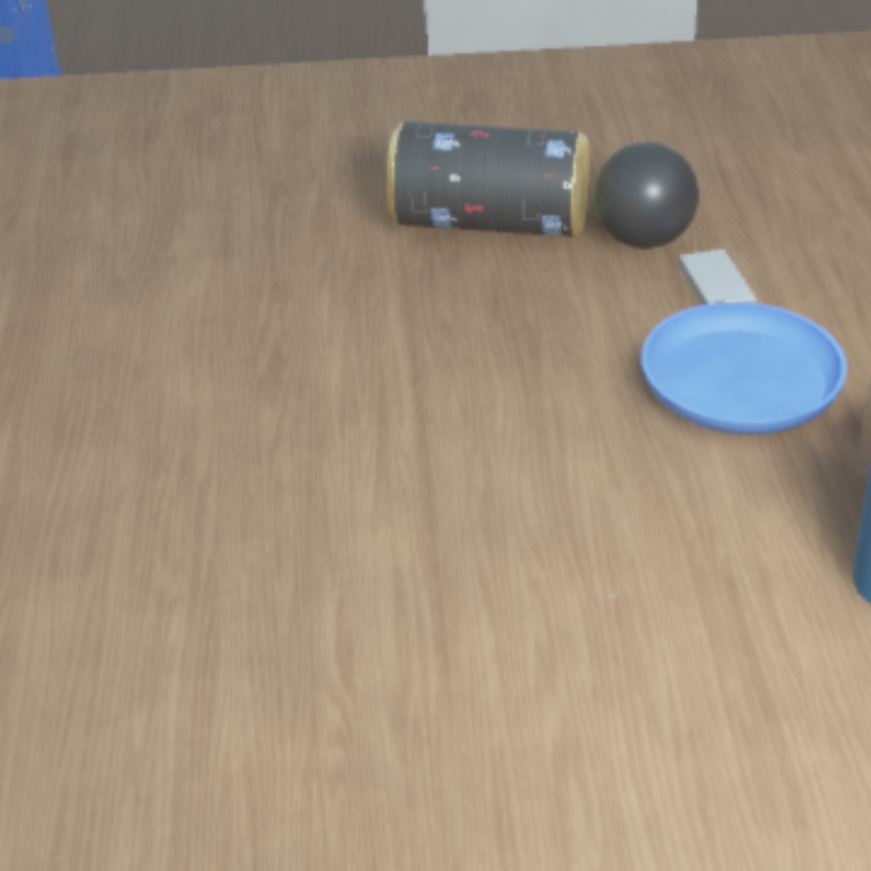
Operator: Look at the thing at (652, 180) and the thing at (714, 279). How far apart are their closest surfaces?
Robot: 1.2 cm
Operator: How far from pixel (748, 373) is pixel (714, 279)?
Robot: 8.9 cm
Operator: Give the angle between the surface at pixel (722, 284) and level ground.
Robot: 0 degrees
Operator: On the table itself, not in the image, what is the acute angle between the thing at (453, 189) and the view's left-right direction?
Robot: 10 degrees
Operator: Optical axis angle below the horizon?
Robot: 39 degrees
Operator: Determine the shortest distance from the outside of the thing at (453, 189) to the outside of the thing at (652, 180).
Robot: 0.6 cm
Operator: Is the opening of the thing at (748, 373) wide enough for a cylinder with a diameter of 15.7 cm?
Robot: No
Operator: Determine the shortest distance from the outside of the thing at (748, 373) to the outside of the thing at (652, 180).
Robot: 7.1 cm
